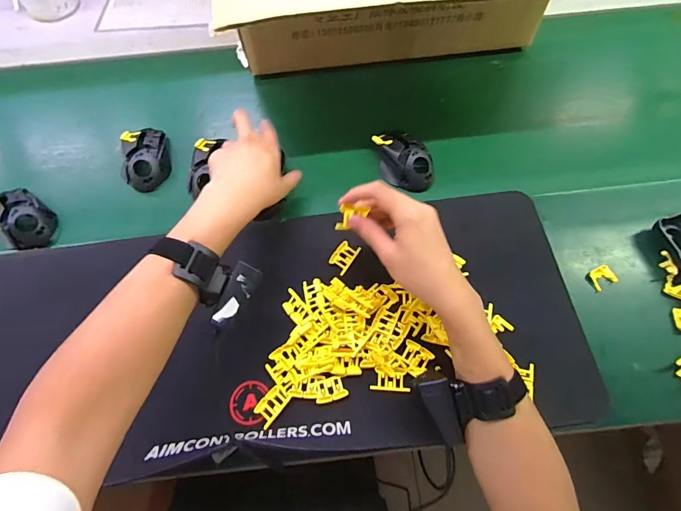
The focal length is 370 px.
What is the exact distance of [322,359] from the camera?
1.402 ft

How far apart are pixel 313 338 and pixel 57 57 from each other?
2.684ft

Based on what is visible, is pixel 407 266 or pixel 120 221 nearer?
pixel 407 266

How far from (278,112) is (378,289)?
1.416 feet

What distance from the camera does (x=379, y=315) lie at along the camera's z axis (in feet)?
1.487

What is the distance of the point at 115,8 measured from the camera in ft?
2.588

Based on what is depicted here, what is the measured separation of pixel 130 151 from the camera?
0.561m

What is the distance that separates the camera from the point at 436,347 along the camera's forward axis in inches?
17.13

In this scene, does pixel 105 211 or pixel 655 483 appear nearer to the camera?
pixel 105 211

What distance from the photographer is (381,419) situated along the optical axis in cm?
41.5

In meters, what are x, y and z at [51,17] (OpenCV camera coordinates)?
(-0.592, -0.489, 0.761)

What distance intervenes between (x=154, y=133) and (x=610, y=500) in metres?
1.507

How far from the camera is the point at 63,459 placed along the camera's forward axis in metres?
0.244

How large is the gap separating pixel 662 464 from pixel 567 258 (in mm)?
707

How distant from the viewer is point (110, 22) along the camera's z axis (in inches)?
30.25

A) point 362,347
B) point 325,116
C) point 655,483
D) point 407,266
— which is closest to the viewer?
point 407,266

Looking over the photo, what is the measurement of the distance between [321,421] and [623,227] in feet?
1.587

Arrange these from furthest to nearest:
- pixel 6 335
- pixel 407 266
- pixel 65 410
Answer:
pixel 6 335 > pixel 407 266 > pixel 65 410

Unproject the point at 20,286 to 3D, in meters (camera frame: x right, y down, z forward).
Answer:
(-0.442, 0.042, 0.514)

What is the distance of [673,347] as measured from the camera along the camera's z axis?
441 millimetres

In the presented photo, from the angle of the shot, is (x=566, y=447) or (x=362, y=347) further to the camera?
(x=566, y=447)

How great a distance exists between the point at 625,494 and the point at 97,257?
1428 mm

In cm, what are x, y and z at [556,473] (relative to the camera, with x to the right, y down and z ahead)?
(20.1, 20.3, 34.5)
